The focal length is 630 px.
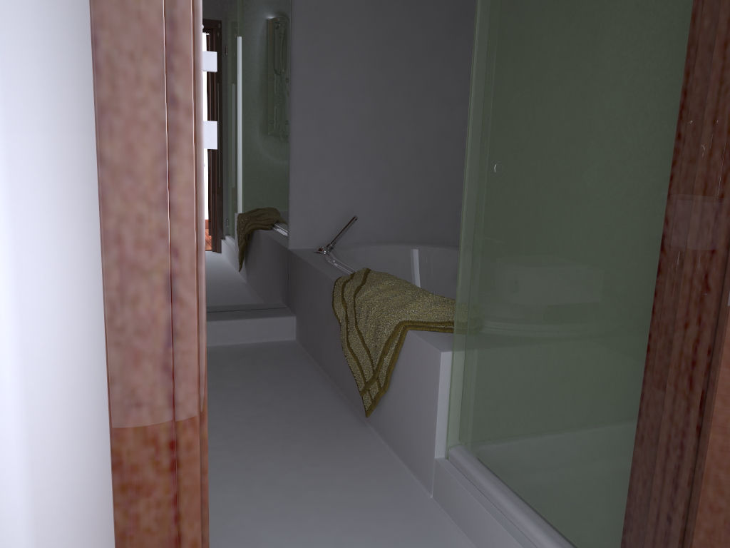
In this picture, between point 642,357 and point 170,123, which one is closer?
point 170,123

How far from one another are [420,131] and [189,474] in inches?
123

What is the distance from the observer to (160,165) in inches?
21.5

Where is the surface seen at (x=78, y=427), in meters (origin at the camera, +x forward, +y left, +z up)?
(0.62, 0.28, -0.15)

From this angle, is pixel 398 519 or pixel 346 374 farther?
pixel 346 374

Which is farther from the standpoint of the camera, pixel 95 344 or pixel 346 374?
pixel 346 374

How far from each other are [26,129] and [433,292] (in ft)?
9.76

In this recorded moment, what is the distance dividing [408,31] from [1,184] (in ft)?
10.3

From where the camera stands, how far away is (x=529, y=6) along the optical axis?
1.45 metres

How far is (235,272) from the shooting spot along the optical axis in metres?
3.30

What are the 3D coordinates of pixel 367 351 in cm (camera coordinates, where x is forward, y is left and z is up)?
(225, -1, -27)

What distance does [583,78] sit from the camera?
1.29 metres

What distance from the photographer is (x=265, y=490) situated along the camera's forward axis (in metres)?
1.88

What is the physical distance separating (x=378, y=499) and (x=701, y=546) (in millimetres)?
1098

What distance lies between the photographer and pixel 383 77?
11.2 ft

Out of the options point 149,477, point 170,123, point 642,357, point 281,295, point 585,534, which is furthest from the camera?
point 281,295

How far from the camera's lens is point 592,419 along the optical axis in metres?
1.30

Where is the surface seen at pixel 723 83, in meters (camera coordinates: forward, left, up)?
(0.85, -0.48, 0.26)

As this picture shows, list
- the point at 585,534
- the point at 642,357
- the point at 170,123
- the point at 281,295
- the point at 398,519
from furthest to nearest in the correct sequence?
the point at 281,295 → the point at 398,519 → the point at 585,534 → the point at 642,357 → the point at 170,123

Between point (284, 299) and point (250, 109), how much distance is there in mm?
1004

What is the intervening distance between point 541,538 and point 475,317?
0.57 metres

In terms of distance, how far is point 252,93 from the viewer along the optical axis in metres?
3.15

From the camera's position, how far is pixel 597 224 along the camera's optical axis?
4.16ft
